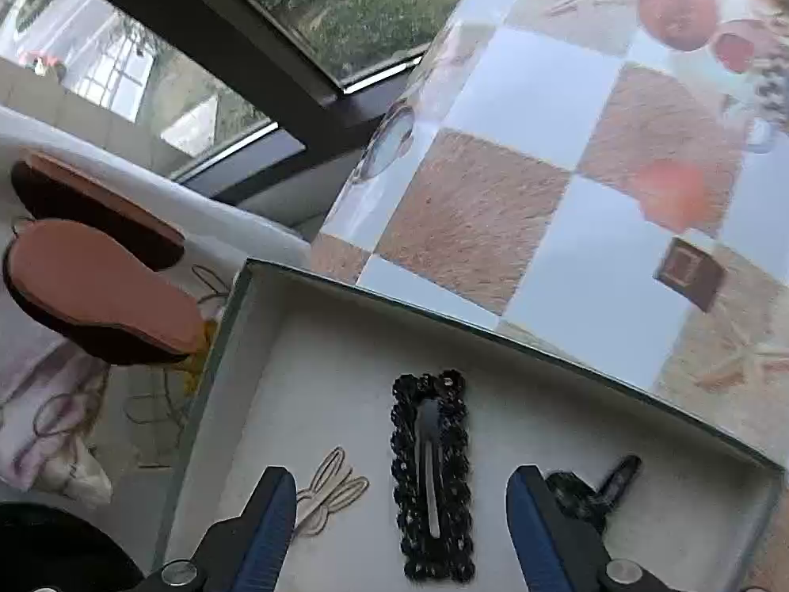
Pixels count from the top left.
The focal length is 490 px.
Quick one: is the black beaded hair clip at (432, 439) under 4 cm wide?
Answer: yes
